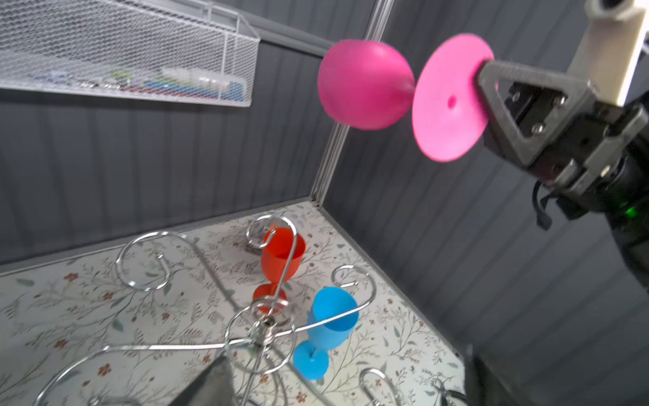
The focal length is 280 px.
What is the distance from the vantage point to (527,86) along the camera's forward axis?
201 mm

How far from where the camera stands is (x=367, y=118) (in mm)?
273

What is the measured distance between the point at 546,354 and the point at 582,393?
0.299 feet

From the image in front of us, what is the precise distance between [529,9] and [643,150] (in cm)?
44.5

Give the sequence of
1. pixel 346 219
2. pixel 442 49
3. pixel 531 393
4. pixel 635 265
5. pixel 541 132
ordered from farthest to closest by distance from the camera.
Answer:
1. pixel 346 219
2. pixel 531 393
3. pixel 635 265
4. pixel 541 132
5. pixel 442 49

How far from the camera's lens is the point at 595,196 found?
229mm

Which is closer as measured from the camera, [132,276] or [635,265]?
[635,265]

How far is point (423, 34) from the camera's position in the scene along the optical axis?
0.667 metres

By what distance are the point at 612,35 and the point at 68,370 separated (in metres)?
0.732

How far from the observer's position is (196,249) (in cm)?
66.7

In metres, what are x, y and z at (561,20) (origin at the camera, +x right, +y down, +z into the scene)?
(0.432, -0.311, 0.474)

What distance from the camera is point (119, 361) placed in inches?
18.54

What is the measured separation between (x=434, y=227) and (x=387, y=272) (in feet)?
0.760

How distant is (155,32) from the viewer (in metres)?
0.397

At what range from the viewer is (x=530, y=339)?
58.9cm

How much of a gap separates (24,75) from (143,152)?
250 millimetres

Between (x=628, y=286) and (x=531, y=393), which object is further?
(x=531, y=393)

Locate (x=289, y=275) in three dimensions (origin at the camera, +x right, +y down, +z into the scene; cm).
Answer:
(-6.7, 13.4, 55.1)

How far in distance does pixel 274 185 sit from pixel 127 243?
0.394 meters

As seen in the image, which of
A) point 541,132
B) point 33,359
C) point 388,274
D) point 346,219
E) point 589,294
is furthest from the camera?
point 346,219

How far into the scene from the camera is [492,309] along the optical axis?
0.643m

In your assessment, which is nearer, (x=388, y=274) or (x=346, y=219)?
(x=388, y=274)

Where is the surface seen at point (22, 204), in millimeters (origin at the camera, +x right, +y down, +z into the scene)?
(-513, 3, 522)
